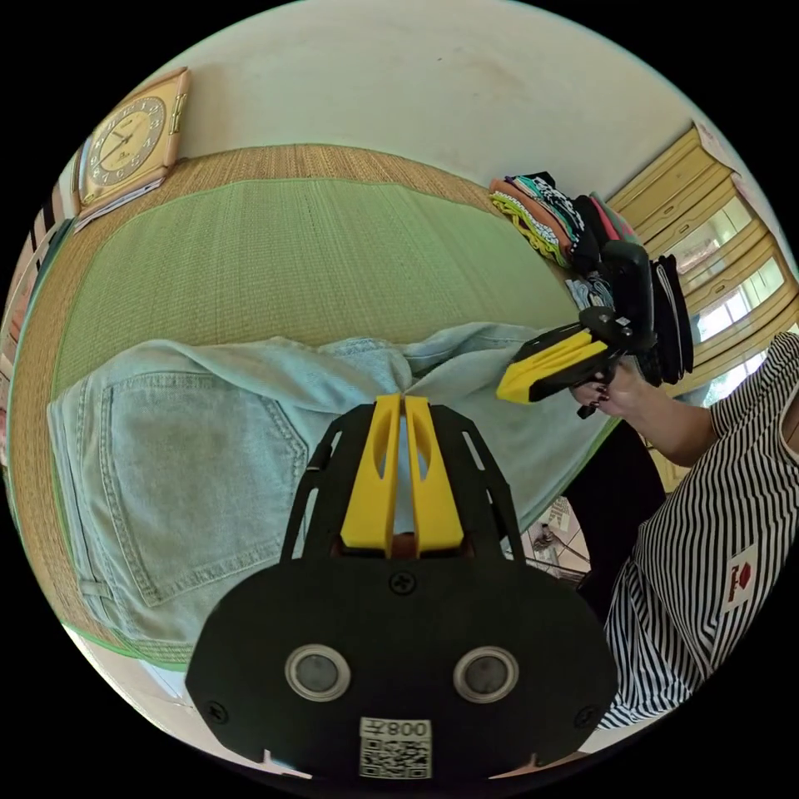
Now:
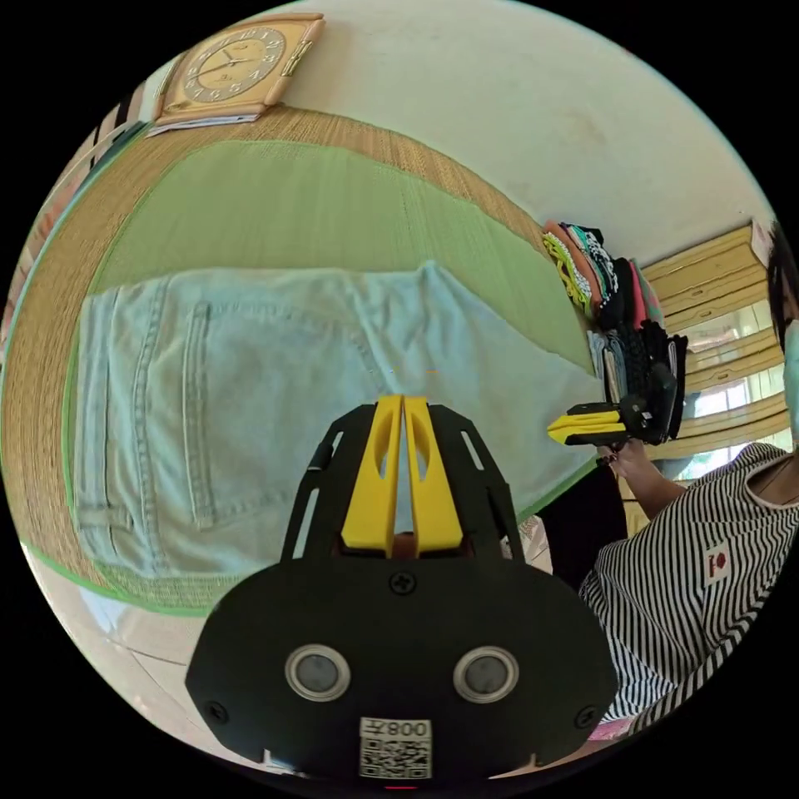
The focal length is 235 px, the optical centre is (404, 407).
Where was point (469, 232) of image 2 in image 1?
[394, 214]
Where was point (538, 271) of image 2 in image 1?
[490, 233]
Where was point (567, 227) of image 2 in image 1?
[512, 180]
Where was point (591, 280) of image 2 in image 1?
[553, 226]
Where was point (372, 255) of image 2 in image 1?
[274, 276]
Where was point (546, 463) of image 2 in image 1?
[547, 448]
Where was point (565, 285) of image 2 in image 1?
[527, 239]
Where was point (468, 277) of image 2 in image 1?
[398, 261]
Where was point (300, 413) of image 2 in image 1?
[211, 476]
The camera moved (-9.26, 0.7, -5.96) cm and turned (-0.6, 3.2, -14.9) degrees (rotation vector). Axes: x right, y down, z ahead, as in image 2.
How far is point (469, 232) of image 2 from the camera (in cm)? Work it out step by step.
In image 1: (394, 214)
Lens distortion: too large to triangulate
Depth ≈ 45.5 cm
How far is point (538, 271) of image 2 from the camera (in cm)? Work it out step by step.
In image 1: (490, 233)
Lens distortion: too large to triangulate
Depth ≈ 60.6 cm
